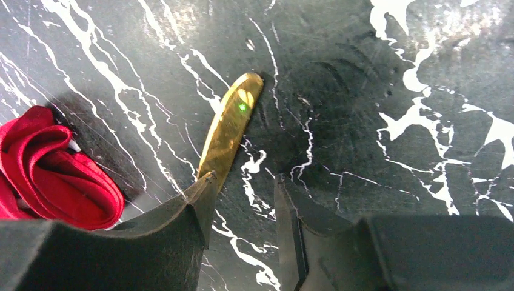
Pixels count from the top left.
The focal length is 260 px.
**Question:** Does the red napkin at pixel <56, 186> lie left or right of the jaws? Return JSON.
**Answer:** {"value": "left"}

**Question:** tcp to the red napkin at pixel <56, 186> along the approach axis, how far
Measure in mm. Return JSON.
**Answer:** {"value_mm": 32}

